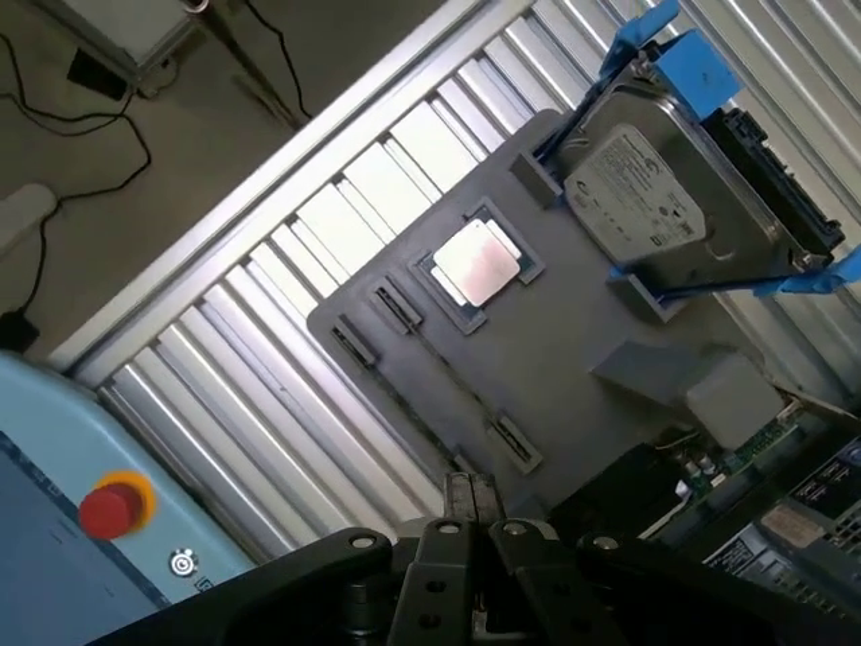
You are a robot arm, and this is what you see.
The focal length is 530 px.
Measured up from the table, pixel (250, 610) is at 26.2cm.
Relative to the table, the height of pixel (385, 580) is 24.4cm.
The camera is 34.1cm above the table.
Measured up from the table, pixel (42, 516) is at 3.6cm.
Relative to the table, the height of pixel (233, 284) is 0.0cm.
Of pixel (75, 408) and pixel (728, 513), pixel (75, 408) is higher.
